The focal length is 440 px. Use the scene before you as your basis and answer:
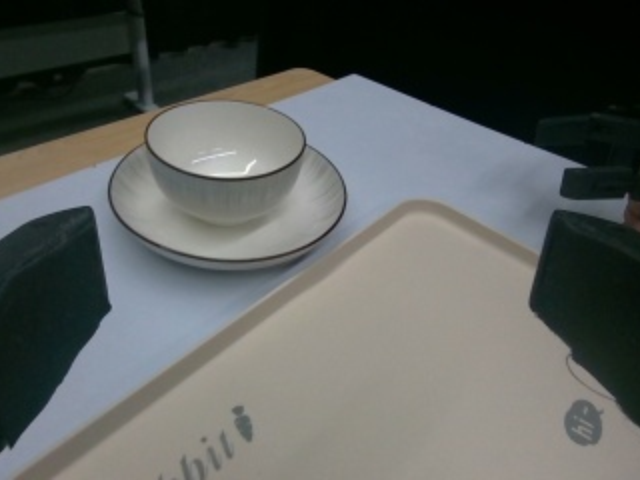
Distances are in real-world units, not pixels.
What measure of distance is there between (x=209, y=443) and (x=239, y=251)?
0.457ft

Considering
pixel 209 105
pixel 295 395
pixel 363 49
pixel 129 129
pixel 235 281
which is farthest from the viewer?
pixel 363 49

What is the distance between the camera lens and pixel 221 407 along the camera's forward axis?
0.228 m

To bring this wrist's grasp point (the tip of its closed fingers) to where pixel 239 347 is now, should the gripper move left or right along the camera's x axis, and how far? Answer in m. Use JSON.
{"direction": "left", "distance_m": 0.045}

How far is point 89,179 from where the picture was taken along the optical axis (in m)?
0.362

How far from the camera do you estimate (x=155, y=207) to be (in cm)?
33.5

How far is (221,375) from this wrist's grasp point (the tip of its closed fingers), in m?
0.165

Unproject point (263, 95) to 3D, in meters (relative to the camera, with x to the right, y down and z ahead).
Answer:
(-0.078, -0.196, 0.582)

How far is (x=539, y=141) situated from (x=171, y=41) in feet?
7.536

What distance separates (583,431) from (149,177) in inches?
13.58

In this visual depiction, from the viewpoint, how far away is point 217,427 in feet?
0.719

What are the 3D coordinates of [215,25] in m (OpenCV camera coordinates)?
(-0.588, -1.201, 2.379)

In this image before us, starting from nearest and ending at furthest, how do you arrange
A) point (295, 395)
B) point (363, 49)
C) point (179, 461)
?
point (179, 461) < point (295, 395) < point (363, 49)

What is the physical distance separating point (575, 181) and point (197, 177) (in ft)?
0.870

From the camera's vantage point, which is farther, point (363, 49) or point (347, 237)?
point (363, 49)

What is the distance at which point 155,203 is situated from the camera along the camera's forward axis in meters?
0.339

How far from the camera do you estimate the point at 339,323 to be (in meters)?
0.284

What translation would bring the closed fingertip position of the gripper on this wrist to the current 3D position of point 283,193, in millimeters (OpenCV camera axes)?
(-23, -28, 195)

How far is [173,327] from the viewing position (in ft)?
0.863

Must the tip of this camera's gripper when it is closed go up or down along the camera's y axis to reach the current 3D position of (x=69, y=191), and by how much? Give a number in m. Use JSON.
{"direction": "up", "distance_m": 0.036}

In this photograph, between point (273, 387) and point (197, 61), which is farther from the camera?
point (197, 61)

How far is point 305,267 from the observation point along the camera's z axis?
321mm

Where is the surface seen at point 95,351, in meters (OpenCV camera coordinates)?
(-0.130, 0.064, 0.241)

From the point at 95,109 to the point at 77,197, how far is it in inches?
69.00

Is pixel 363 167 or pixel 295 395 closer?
pixel 295 395

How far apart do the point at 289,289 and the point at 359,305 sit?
0.050 meters

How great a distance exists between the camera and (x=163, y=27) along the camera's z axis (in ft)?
7.114
